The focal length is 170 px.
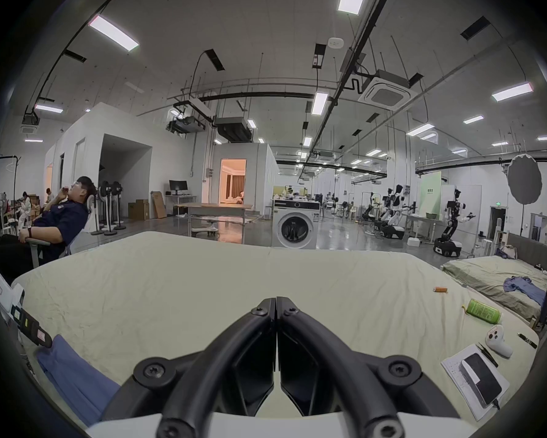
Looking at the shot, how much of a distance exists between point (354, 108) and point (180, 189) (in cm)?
781.2

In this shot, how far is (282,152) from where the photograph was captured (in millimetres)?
8895

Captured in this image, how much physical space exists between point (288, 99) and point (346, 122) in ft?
10.783

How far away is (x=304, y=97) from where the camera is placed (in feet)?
12.684

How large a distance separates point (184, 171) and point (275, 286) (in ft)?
23.066

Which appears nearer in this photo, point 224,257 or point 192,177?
point 224,257

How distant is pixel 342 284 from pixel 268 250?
0.480 meters

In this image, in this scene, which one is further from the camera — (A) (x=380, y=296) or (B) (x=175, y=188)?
(B) (x=175, y=188)

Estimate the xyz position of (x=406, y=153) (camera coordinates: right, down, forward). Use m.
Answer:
(5.368, -2.717, 5.412)

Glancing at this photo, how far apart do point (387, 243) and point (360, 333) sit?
4235mm

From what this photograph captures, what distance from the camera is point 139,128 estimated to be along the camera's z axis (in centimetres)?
362.9

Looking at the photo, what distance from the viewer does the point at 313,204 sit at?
2111 mm

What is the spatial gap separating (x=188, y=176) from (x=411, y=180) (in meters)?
8.977

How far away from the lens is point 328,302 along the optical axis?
481mm

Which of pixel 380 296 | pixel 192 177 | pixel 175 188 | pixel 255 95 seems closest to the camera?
pixel 380 296

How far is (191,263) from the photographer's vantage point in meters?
0.695

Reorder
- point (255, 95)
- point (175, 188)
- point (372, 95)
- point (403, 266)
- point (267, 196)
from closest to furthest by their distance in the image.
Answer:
point (403, 266) → point (372, 95) → point (255, 95) → point (175, 188) → point (267, 196)

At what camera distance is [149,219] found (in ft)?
15.095

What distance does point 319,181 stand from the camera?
802.3 centimetres

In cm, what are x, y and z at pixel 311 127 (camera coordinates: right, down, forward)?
(202.4, -502.6, 863.0)

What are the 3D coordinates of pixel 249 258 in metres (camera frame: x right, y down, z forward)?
(-0.120, 0.191, 0.831)

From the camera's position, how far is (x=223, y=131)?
5.659m

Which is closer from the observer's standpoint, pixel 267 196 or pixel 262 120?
pixel 267 196
